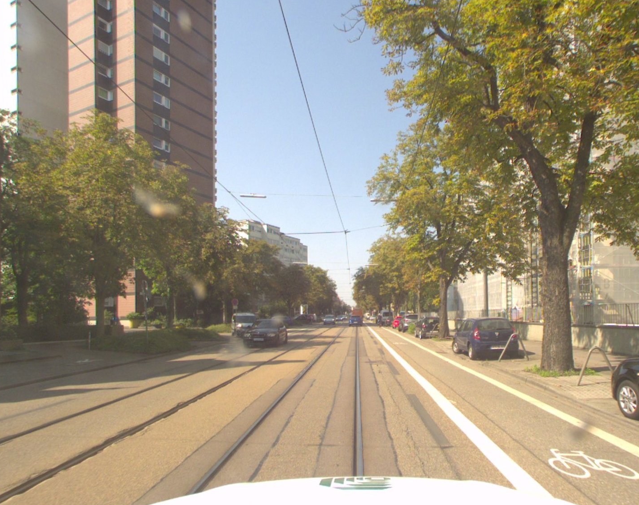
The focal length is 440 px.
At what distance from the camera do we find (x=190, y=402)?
801 centimetres

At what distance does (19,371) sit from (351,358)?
10.3m

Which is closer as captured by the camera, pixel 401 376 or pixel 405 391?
pixel 405 391

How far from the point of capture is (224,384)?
10018 millimetres

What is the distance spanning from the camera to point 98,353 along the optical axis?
1956 cm

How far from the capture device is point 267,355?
17.4m

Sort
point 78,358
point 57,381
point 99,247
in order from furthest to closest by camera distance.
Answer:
1. point 99,247
2. point 78,358
3. point 57,381

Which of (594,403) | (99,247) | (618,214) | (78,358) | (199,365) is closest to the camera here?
(594,403)

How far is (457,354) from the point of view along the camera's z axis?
17623 millimetres

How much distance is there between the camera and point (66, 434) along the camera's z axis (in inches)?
235

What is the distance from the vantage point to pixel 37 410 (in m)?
7.61

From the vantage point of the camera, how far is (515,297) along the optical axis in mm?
35477

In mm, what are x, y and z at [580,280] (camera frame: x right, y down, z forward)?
(17255, 1794, 27495)

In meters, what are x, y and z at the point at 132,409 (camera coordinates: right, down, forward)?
(-3.16, 2.66, 7.38)

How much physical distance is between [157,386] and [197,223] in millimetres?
20078

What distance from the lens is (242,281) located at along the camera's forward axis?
132ft

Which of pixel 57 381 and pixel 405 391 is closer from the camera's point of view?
pixel 405 391

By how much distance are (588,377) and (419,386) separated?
4041mm

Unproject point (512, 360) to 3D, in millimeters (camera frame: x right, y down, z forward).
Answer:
(6827, 3736, 14522)

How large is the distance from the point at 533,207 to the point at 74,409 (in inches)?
492

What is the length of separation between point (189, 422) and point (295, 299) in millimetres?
72873

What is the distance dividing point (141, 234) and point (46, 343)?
8.03m
